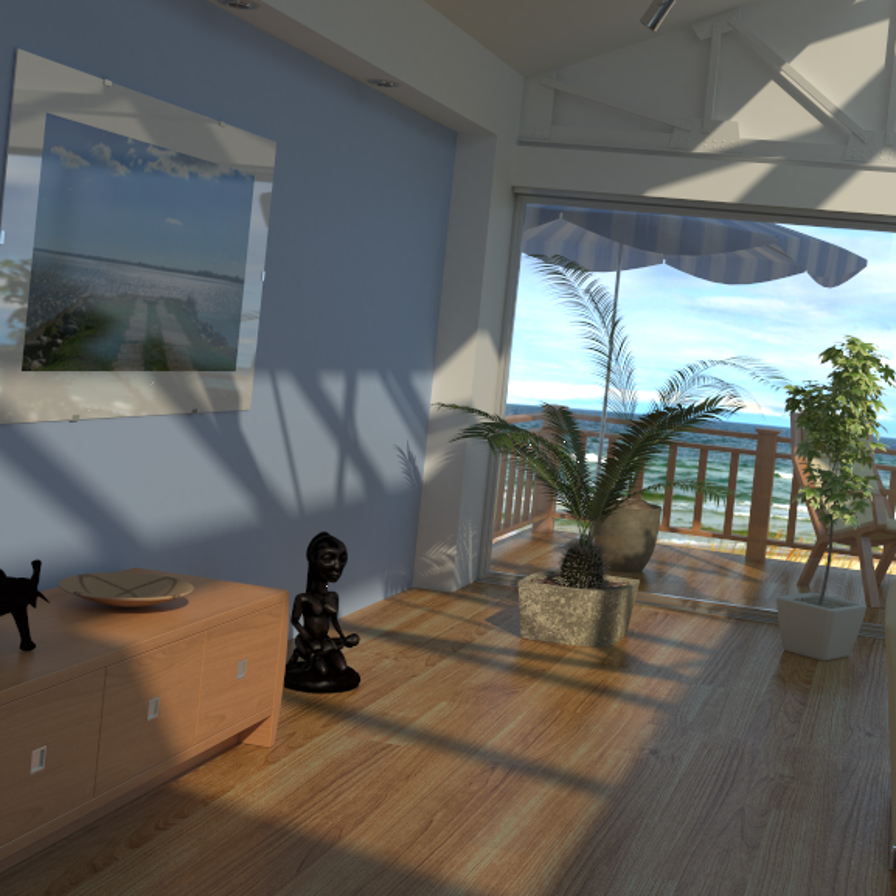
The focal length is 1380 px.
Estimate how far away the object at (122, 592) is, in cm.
362.1
